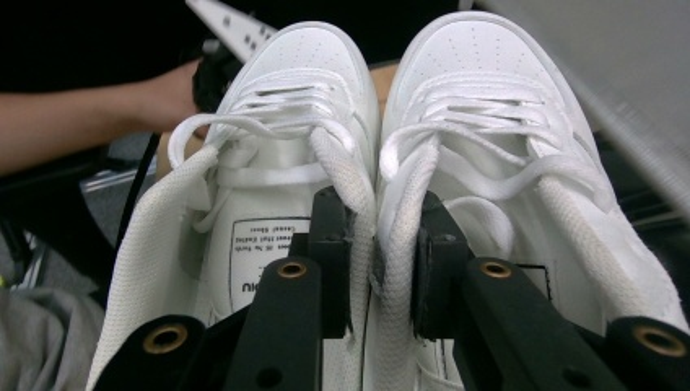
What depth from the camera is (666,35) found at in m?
0.256

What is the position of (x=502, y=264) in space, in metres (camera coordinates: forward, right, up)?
(0.074, 0.033, -0.015)

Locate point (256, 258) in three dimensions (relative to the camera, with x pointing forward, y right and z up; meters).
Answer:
(0.132, -0.033, -0.024)

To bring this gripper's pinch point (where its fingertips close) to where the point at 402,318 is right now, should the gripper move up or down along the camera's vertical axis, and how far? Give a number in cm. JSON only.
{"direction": "down", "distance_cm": 2.4}

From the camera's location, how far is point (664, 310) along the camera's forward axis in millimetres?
75

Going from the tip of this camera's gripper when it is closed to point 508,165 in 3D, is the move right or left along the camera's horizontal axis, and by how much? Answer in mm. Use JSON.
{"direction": "right", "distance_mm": 47}

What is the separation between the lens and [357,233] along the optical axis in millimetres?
95

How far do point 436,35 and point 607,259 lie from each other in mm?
151

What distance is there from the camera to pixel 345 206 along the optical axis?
98mm

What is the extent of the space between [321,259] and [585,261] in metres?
0.063

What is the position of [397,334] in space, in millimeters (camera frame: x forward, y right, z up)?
(87, 13, -34)

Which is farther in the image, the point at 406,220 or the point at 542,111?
the point at 542,111

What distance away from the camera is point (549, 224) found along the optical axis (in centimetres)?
10.2

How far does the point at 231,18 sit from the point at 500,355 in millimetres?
326

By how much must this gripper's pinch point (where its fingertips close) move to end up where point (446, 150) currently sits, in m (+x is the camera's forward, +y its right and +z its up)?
(0.014, 0.028, 0.022)

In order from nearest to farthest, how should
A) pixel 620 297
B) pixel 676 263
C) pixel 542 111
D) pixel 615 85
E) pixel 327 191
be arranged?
1. pixel 620 297
2. pixel 327 191
3. pixel 542 111
4. pixel 615 85
5. pixel 676 263

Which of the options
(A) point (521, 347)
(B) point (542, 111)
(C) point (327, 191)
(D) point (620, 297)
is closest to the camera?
(A) point (521, 347)

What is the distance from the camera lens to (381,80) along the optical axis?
528 millimetres

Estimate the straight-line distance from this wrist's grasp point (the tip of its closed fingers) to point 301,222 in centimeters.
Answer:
3.7

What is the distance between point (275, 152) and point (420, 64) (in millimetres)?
91

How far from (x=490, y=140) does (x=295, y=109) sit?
0.079 metres

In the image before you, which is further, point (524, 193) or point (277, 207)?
point (277, 207)

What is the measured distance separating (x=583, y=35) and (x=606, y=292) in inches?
10.81

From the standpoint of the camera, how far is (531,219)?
109 mm

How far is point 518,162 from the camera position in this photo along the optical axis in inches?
4.47

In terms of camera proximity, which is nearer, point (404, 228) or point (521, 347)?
point (521, 347)

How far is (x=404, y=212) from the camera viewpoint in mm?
90
